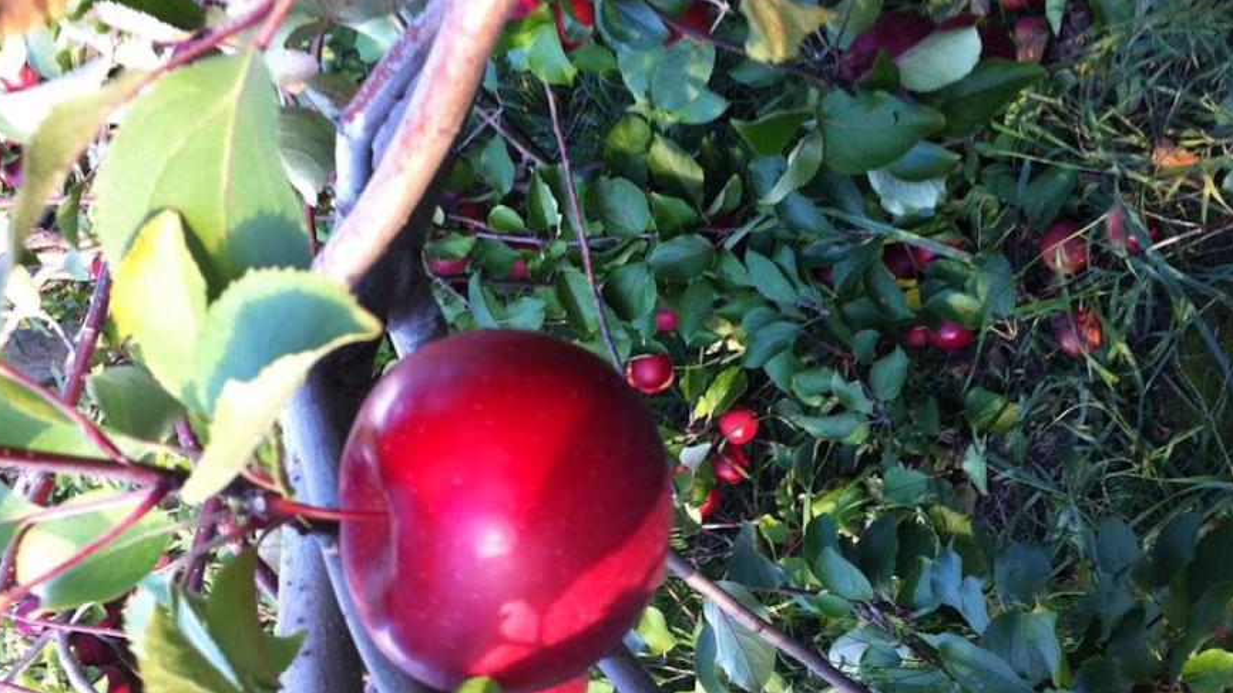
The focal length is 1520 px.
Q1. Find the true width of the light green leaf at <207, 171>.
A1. About 42 millimeters.

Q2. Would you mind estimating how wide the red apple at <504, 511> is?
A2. About 75 millimeters.

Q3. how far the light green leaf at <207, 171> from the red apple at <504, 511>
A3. About 98 millimeters.

